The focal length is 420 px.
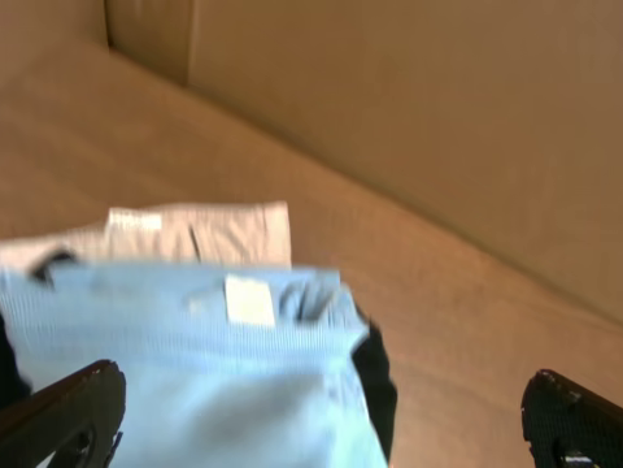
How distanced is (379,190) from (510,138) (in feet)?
0.495

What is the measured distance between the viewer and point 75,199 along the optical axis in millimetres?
355

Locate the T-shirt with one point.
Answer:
(157, 345)

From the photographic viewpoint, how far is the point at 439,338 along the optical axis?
0.413m

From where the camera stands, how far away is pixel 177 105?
430 millimetres

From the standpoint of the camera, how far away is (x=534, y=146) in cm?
35.8

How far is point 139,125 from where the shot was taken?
0.407m

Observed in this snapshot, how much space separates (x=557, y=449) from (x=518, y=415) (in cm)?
38.2

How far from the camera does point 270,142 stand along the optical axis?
0.453 m

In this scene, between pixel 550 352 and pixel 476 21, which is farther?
pixel 550 352

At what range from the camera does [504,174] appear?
1.290 ft

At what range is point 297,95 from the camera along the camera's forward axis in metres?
0.408

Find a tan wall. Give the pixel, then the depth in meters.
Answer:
[496,155], 0.379 meters

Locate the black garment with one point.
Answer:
(374, 382)

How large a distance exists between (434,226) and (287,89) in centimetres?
22.0

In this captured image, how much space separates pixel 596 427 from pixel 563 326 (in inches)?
18.91

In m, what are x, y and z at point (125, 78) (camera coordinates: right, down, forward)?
(-0.183, -0.153, 0.421)

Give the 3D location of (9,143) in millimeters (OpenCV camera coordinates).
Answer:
(-250, -75, 357)

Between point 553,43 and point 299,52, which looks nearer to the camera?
point 553,43

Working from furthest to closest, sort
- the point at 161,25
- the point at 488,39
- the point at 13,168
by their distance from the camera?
the point at 161,25, the point at 13,168, the point at 488,39
